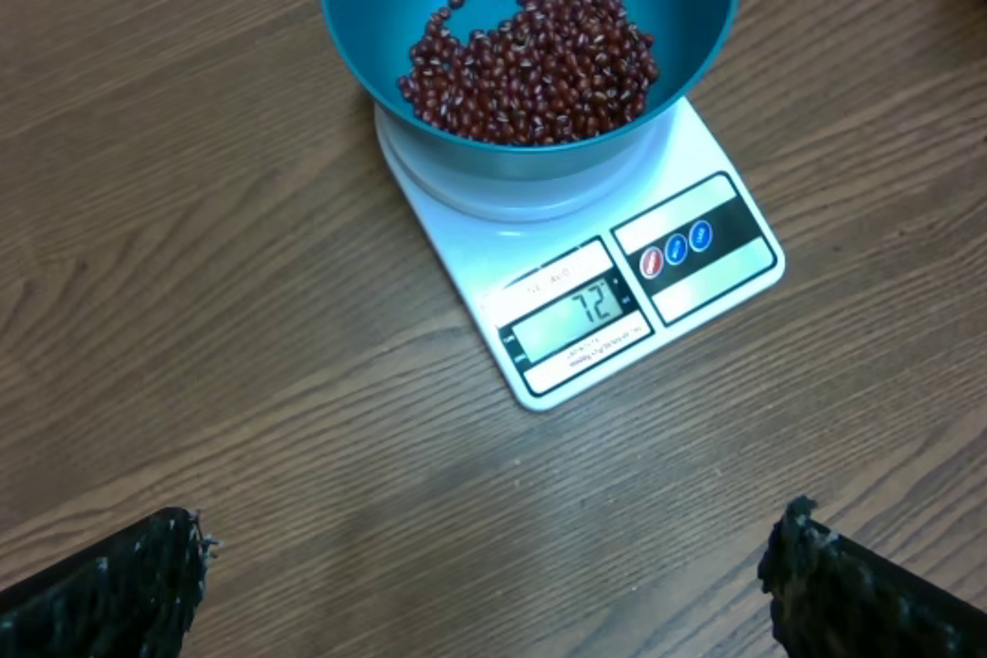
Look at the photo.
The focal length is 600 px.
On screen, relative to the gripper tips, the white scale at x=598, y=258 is higher.
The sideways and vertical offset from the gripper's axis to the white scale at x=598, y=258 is 2.0 inches to the right and 1.0 inches down.
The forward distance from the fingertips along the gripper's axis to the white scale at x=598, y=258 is 8.3 inches.
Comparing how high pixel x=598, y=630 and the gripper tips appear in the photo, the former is lower.
